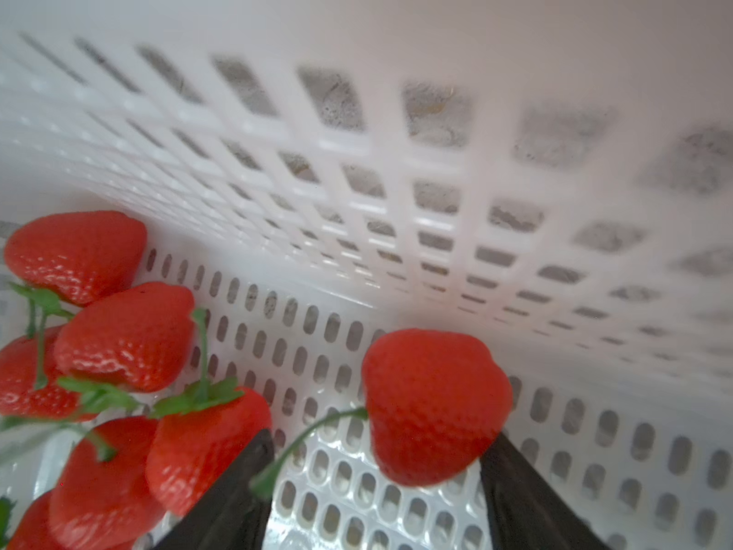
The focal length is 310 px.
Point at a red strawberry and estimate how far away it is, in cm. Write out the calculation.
Position in the image: (75, 253)
Opposite edges: (57, 292), (88, 211)
Span in pixels = sqrt((88 - 57)**2 + (292 - 211)**2) = 87 px
True span ~ 3.4 cm
Distance from the camera = focal length * true span / span in pixels = 310 * 3.4 / 87 = 12.1 cm
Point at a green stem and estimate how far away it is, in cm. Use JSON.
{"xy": [262, 484], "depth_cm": 7.2}
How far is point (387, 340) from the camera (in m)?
0.090
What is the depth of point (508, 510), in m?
0.078
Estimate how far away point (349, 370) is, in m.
0.120
